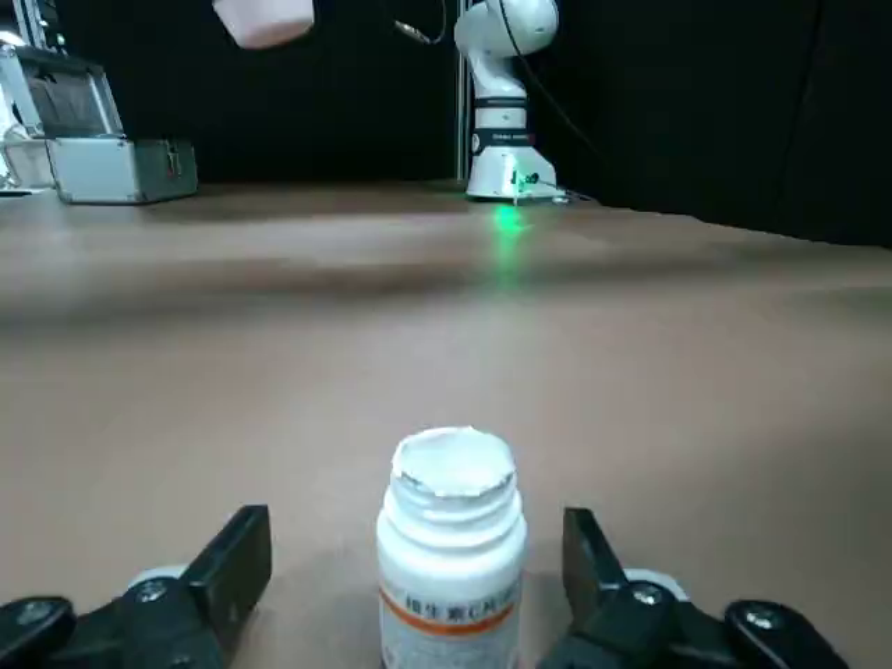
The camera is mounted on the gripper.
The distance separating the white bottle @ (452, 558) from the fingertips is 0.05 metres.
